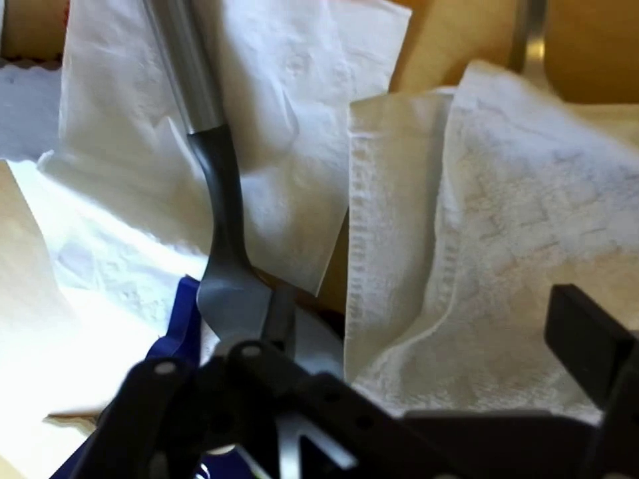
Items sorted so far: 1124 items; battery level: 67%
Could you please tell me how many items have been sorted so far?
1124 items
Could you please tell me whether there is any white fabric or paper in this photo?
Yes, there is.
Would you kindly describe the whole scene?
A kitchen utensil with a metallic handle lies over white paper-like material, next to a folded, textured white cloth on a yellowish-brown surface. Something dark blue is partly visible at the lower left. Black gripper parts show along the bottom and right edges, and bright light falls on the left side.
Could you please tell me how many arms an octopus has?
Eight arms
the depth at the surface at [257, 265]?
29.5 centimetres
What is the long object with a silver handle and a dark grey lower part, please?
It looks like a kitchen utensil, such as a spatula or serving spoon.
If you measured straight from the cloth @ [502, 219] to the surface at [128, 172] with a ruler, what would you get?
19.8 centimetres
